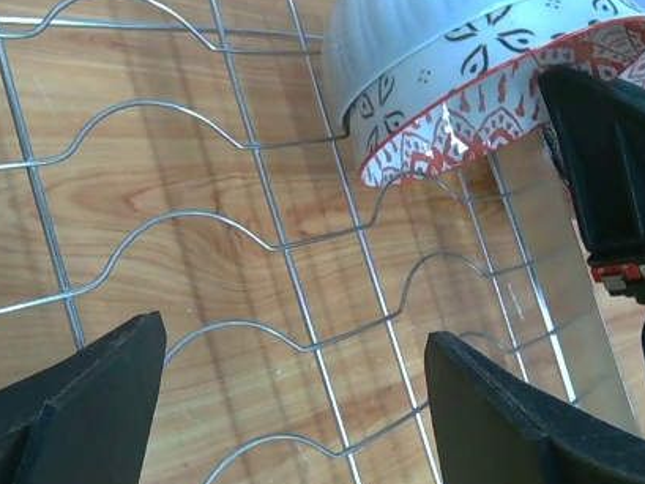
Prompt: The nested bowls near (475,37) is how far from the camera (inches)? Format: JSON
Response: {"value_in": 8}

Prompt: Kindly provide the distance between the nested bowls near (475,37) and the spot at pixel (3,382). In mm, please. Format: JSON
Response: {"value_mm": 184}

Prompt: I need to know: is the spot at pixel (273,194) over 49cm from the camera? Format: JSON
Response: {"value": false}

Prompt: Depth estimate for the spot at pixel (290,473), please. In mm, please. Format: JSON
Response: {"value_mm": 254}

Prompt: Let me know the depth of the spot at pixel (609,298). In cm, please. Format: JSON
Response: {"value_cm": 50}

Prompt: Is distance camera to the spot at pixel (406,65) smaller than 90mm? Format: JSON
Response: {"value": false}

